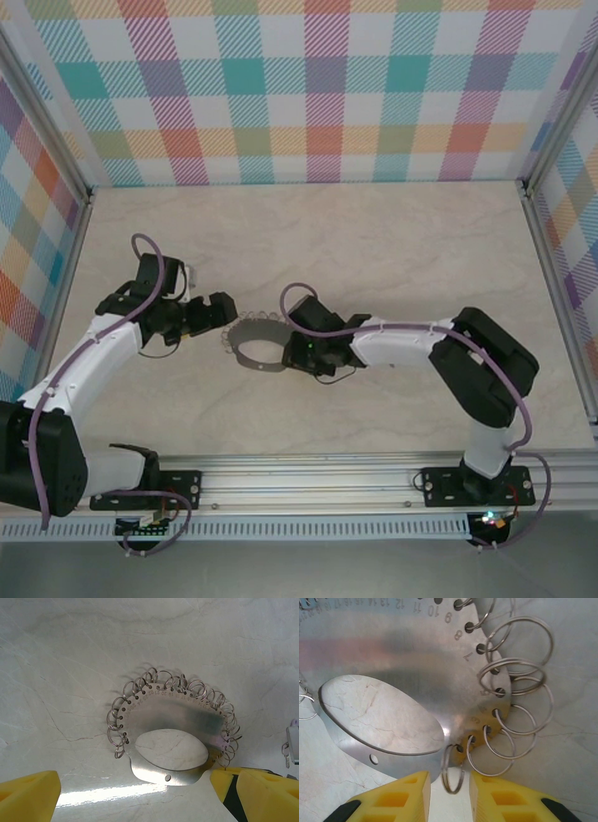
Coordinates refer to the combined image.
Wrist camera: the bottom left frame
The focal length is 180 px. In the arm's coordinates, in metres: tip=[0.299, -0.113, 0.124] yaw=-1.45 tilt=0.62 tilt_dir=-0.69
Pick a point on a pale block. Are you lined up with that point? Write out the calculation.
Pale block: at (293, 737)
Going straight down, the gripper lands at: (99, 741)
Offset right in the picture ≈ 0.364 m
Offset up in the picture ≈ -0.030 m (as if seen from straight overhead; perspective puts the point's pixel above the landing spot)
Picture right, in the arm's axes = (cos(yaw), sin(yaw)) = (cos(-1.45), sin(-1.45)) = (0.121, -0.993)
Picture up, in the arm's axes = (-sin(yaw), cos(yaw)) = (0.993, 0.121)
Move = offset right × picture right + offset up × picture up = 0.364 × (0.121, -0.993) + (-0.030) × (0.993, 0.121) = (0.014, -0.365) m
Target = tip + move = (0.299, -0.113) + (0.014, -0.365) = (0.313, -0.478) m
Distance to move = √(0.014² + (-0.365)²) = 0.365 m
Lined up (within 0.02 m)? 0.365 ≥ 0.02, so no
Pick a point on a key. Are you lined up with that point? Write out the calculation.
Key: at (286, 754)
Going straight down, the gripper lands at: (99, 741)
Offset right in the picture ≈ 0.347 m
Offset up in the picture ≈ -0.061 m
Picture right, in the arm's axes = (cos(yaw), sin(yaw)) = (cos(-1.45), sin(-1.45)) = (0.121, -0.993)
Picture up, in the arm's axes = (-sin(yaw), cos(yaw)) = (0.993, 0.121)
Move = offset right × picture right + offset up × picture up = 0.347 × (0.121, -0.993) + (-0.061) × (0.993, 0.121) = (-0.019, -0.352) m
Target = tip + move = (0.299, -0.113) + (-0.019, -0.352) = (0.280, -0.465) m
Distance to move = √((-0.019)² + (-0.352)²) = 0.353 m
Lined up (within 0.02 m)? 0.353 ≥ 0.02, so no
